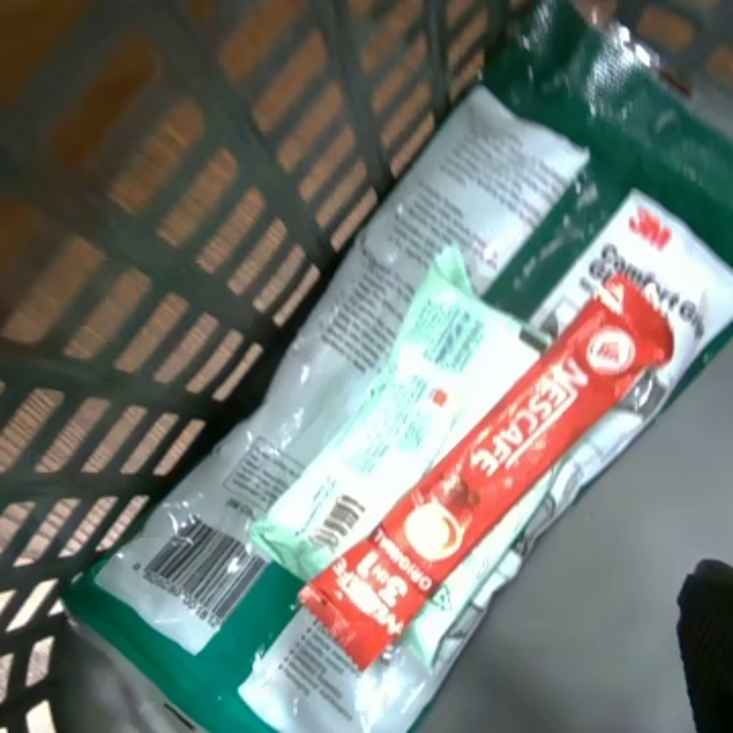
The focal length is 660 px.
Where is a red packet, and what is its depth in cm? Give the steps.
Pixel: (371, 589)
Edges: (330, 632), (653, 307)
Apparent span = sqrt((653 - 330)**2 + (632 - 307)**2) = 458 px
Real span ~ 15.1 cm
Depth = focal length * real span / apparent span = 660 * 15.1 / 458 = 21.8 cm
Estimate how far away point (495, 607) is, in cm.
25.0
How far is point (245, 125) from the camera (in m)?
0.15
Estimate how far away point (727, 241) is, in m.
0.24
